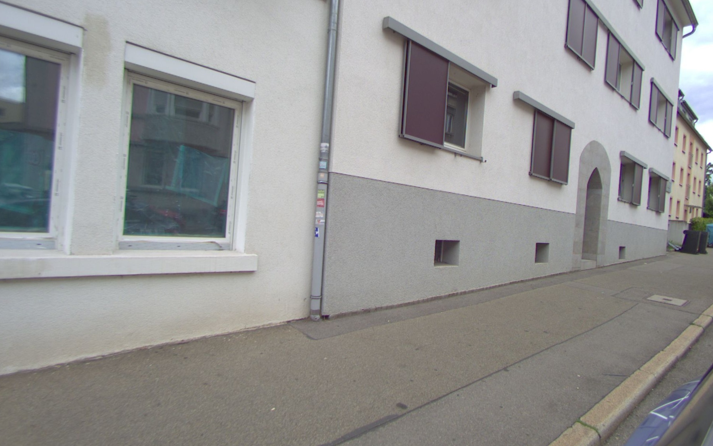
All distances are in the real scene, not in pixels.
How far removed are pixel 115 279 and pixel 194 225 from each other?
2.77ft

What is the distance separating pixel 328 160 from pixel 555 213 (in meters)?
6.31

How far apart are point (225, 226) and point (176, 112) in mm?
1169

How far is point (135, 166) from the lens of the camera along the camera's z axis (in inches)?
138

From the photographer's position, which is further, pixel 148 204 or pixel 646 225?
pixel 646 225

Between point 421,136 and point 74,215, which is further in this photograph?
point 421,136

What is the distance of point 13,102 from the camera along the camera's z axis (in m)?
2.88

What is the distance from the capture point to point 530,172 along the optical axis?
7.75 meters

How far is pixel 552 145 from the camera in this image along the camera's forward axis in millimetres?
8227

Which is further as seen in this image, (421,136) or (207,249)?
(421,136)

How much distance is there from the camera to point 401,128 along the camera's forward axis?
17.0 feet

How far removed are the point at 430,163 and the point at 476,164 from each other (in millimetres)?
1189

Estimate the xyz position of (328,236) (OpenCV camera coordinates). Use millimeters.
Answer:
(-335, 148, 4523)

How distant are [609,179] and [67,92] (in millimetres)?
12022

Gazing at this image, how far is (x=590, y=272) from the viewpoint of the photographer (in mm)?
9494

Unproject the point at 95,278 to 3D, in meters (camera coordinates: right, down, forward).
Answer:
(-2.14, 0.44, 3.16)

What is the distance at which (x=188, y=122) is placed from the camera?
377 cm

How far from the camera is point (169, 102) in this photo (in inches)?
143

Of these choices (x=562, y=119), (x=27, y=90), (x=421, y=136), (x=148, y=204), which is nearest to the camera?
(x=27, y=90)

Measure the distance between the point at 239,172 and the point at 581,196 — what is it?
865 cm

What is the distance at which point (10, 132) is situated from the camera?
2.90 meters

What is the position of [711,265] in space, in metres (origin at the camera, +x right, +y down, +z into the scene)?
(11.50, 1.32, 12.88)

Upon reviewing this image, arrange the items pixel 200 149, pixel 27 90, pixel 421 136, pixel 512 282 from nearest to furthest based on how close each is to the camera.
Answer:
pixel 27 90 → pixel 200 149 → pixel 421 136 → pixel 512 282
